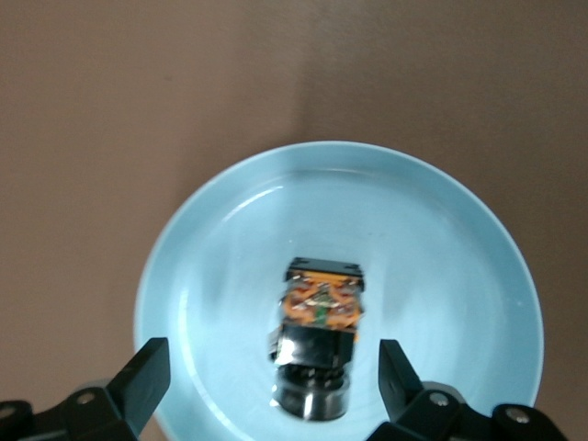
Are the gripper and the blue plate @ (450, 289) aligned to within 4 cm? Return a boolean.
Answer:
False
